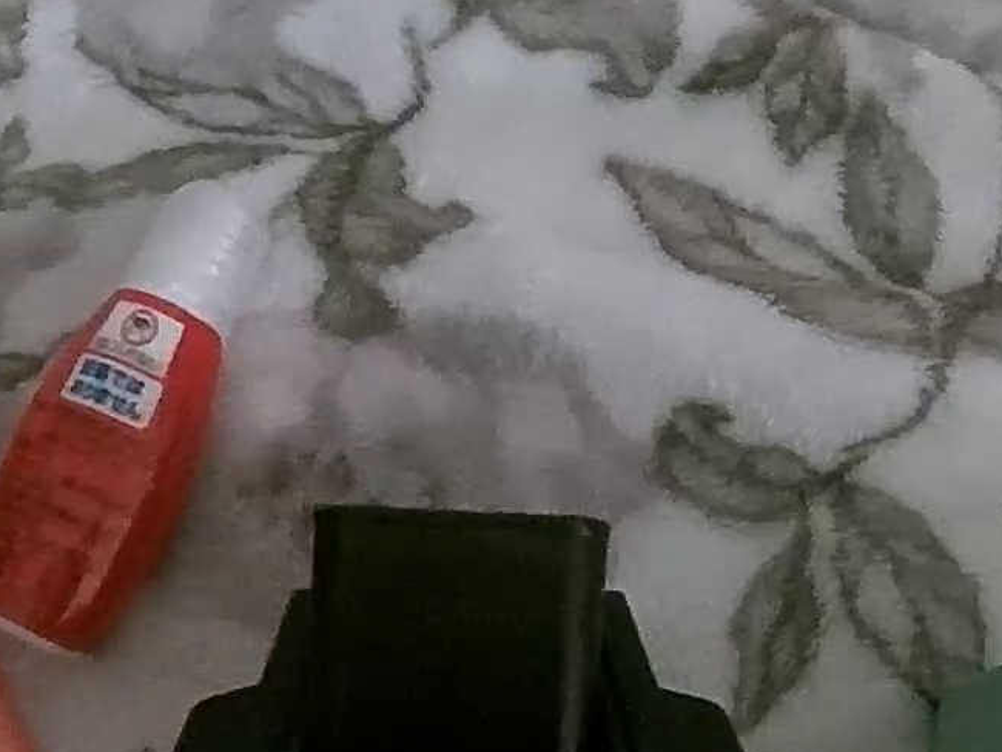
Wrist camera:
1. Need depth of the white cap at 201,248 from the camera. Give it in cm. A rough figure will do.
14 centimeters
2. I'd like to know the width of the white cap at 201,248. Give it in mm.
18 millimeters
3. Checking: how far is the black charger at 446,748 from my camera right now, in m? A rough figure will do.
0.09 meters
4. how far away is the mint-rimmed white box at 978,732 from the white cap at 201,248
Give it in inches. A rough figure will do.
5 inches
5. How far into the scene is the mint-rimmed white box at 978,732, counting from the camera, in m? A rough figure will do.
0.10 meters
